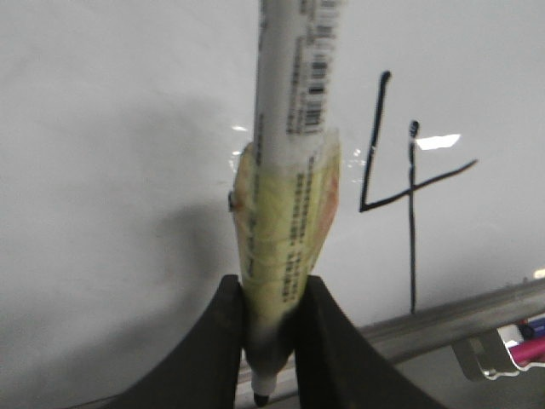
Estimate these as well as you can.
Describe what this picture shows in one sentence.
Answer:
A black gripper holds a white marker in front of a whiteboard with a 4 drawn on it in black.
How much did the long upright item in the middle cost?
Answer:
Can't tell from the photo.
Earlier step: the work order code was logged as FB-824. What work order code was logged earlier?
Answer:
FB-824
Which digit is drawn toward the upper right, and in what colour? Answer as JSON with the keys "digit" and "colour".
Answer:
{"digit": 4, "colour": "black"}
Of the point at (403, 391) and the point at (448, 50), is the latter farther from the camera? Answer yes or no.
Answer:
yes
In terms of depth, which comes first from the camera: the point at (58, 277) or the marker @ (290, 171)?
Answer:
marker @ (290, 171)
